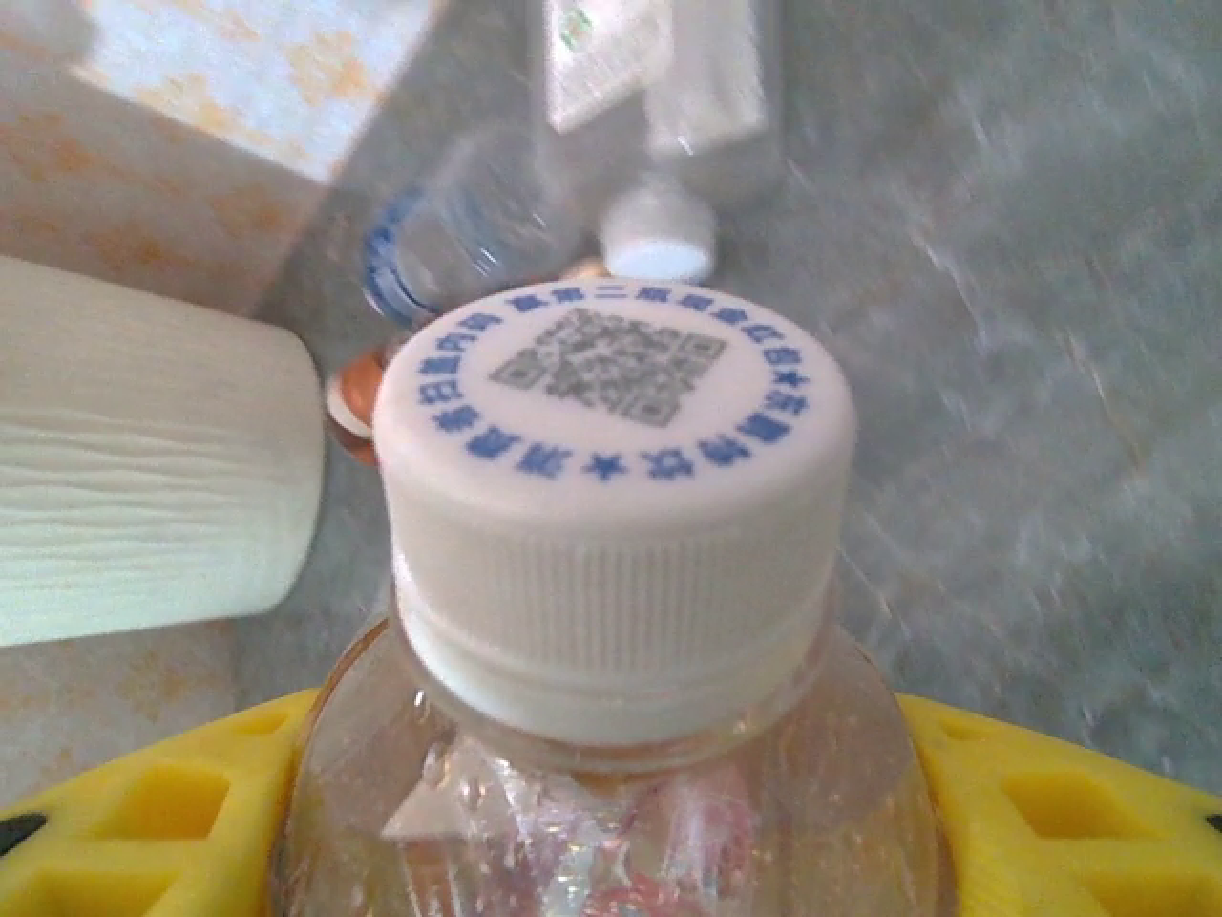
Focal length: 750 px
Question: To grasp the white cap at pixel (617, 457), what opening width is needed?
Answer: 0.038 m

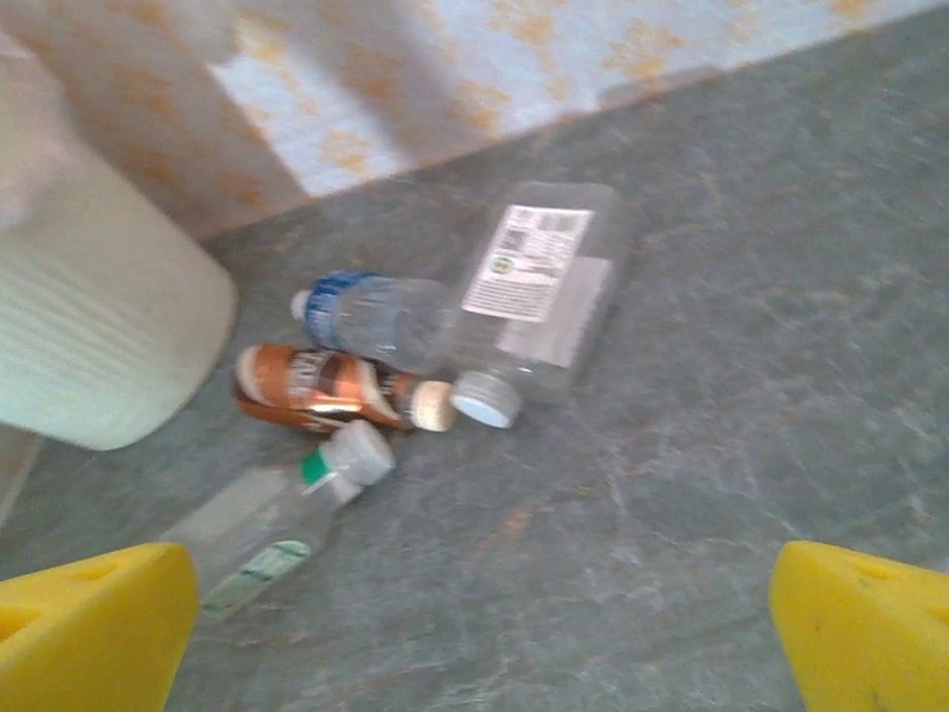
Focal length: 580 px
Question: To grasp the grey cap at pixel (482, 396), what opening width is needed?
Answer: 0.040 m

